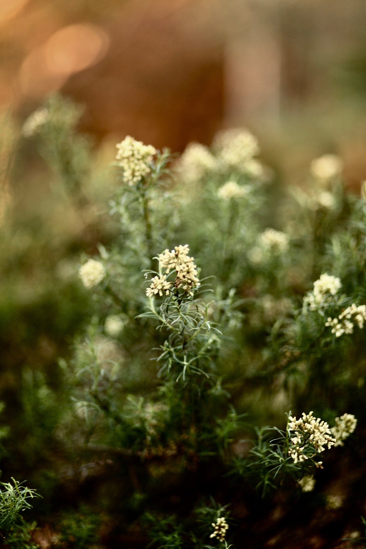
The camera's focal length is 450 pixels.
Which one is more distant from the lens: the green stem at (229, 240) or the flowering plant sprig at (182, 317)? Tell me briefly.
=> The green stem is the farther one.
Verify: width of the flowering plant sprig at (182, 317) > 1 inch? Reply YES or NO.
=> YES
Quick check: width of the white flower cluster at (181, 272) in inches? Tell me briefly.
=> It's about 1.4 inches across.
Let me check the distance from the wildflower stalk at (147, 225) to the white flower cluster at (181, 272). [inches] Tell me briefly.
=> The distance is about 3.5 inches.
